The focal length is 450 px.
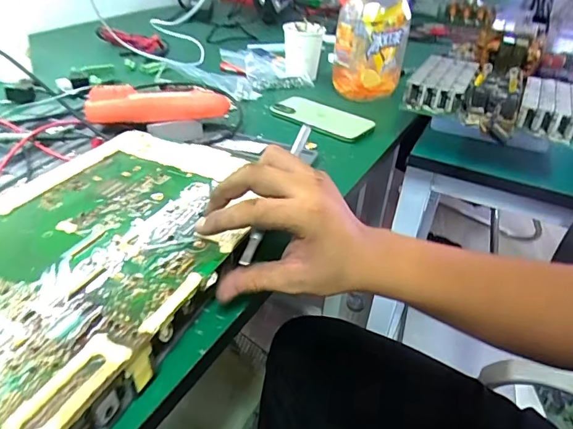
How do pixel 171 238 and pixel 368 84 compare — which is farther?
pixel 368 84

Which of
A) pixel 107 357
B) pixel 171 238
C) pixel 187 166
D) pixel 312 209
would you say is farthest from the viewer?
pixel 187 166

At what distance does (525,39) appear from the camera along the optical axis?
0.66 meters

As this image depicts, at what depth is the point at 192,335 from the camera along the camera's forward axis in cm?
32.6

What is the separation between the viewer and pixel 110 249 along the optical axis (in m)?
0.33

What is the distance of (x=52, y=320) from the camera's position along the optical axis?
0.28 metres

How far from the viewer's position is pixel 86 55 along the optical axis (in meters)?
0.79

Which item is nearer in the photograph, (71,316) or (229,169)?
(71,316)

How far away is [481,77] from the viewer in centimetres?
52.0

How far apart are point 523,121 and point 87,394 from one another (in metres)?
0.53

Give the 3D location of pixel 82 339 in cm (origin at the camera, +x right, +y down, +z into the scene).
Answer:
(-12.0, 7.4, 26.7)

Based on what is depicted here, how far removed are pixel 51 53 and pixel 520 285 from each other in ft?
2.55

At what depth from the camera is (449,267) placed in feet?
1.19

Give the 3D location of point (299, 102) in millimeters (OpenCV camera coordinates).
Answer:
(20, -168, 681)

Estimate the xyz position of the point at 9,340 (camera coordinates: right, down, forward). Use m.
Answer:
(-0.161, 0.074, 0.264)

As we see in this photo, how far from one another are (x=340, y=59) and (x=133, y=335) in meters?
0.58

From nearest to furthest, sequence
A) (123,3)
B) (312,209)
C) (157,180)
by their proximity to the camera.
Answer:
(312,209) → (157,180) → (123,3)

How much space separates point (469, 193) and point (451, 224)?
1178 mm

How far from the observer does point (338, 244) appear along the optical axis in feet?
1.03

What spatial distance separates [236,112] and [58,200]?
0.33 metres

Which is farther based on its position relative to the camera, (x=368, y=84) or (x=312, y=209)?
(x=368, y=84)

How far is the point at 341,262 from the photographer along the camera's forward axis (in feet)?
1.05

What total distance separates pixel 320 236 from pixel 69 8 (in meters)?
0.98
